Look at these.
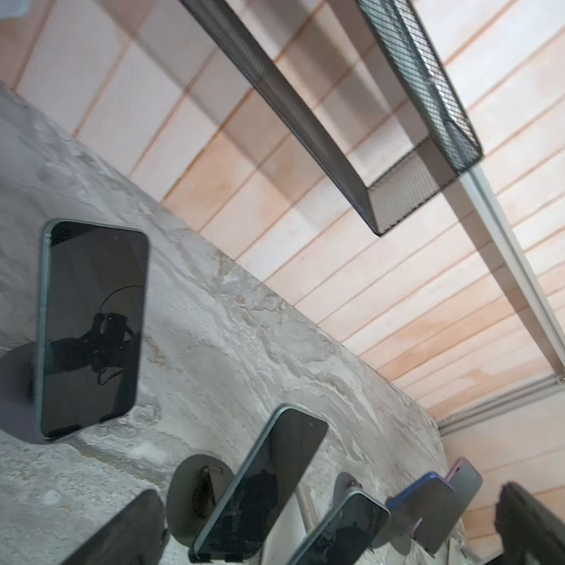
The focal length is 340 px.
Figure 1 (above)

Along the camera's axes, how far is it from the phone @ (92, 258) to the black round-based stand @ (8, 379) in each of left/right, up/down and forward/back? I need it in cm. left: 9.5; down: 8.7; forward: 3.7
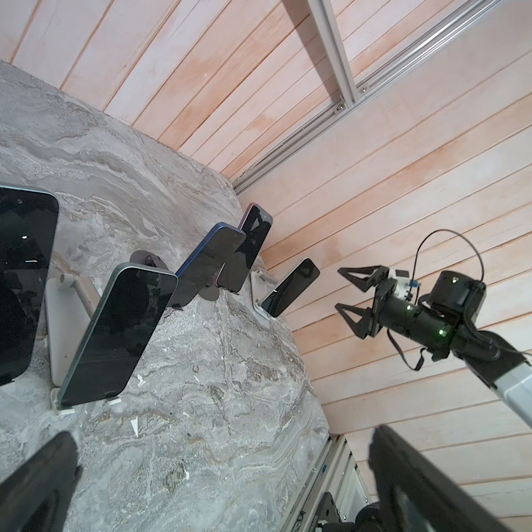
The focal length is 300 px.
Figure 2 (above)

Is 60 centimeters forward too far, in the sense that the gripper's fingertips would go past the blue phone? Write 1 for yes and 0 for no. 1
